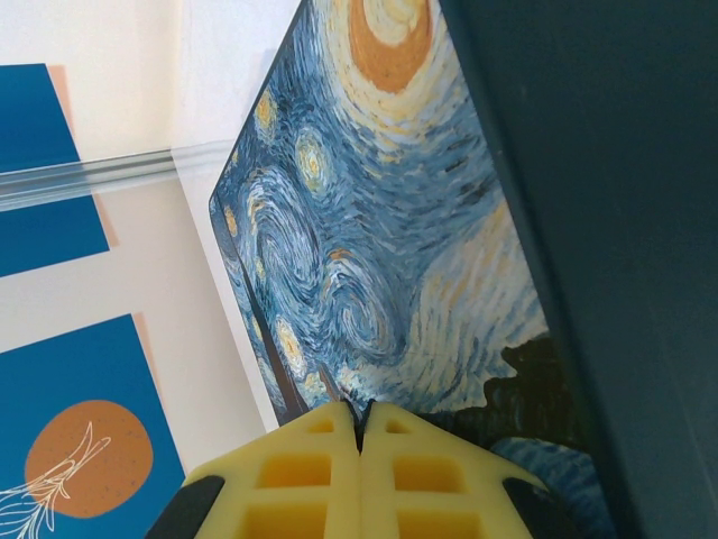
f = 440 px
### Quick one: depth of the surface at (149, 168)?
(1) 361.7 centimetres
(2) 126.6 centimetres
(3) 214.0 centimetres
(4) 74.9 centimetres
(4) 74.9 centimetres

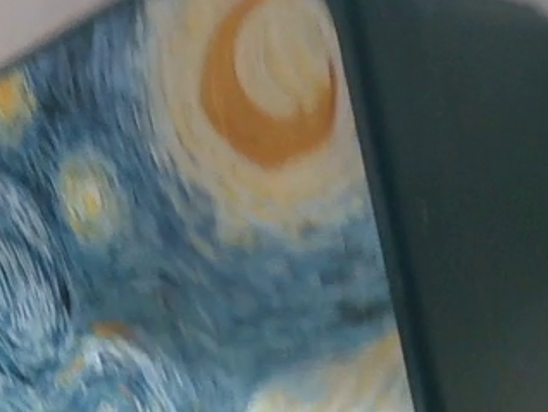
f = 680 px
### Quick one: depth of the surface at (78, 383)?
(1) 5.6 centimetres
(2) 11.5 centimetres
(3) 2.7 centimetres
(2) 11.5 centimetres

